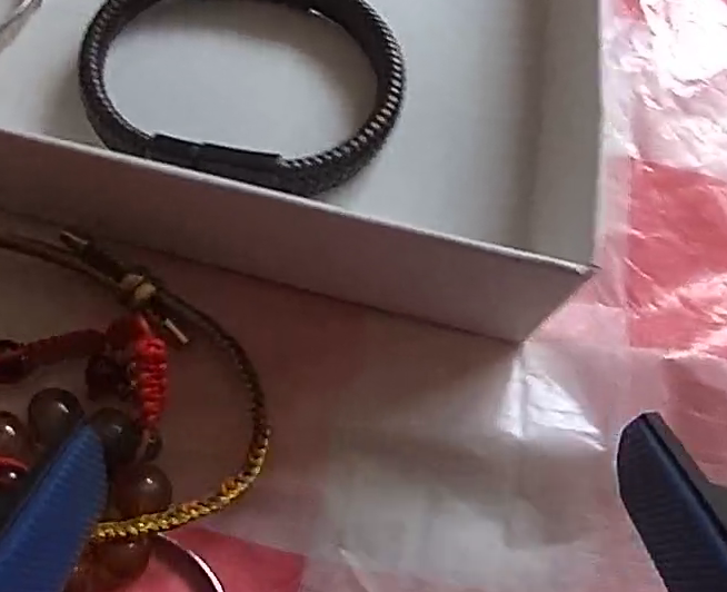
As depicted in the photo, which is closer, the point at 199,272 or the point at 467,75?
the point at 199,272

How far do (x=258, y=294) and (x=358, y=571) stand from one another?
0.06 metres

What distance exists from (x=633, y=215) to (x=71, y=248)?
12.9 centimetres

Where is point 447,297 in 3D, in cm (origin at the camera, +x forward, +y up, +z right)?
(12.8, 0.0, 1.6)

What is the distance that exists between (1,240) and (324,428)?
0.08m

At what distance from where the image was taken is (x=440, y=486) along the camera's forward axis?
5.12 inches

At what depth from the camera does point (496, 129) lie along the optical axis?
16.6 centimetres

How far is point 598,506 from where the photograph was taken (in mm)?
129

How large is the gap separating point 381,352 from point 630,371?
5.4 centimetres

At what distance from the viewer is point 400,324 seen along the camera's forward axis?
14.0 cm

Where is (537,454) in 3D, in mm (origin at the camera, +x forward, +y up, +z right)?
(133, -32, 35)

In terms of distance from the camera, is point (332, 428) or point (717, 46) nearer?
point (332, 428)

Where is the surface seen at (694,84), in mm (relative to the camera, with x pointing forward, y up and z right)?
(179, 61, 99)

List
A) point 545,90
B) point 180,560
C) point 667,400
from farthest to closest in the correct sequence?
point 545,90, point 667,400, point 180,560

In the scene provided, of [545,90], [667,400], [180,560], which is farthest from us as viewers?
[545,90]

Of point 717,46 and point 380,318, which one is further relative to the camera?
point 717,46

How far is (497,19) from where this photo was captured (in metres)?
0.18

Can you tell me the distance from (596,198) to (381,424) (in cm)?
6.0

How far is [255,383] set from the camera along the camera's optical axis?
0.13m

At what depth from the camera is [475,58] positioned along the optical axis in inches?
6.89

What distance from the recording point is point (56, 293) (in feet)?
0.44

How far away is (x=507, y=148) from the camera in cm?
16.4

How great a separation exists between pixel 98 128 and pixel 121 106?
1.3cm
